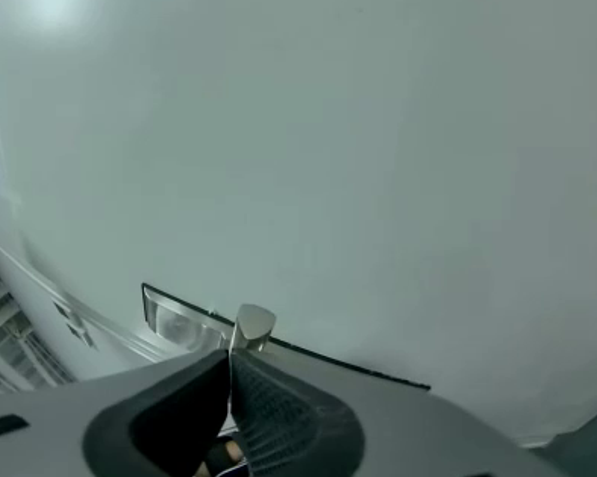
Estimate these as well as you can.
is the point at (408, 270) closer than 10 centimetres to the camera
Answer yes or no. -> no
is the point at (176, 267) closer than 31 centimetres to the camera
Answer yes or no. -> yes
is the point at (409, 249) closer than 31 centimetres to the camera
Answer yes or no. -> yes
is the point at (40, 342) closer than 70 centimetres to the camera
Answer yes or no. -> no
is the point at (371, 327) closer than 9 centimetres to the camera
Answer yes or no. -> no
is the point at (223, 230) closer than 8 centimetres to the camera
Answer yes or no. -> no
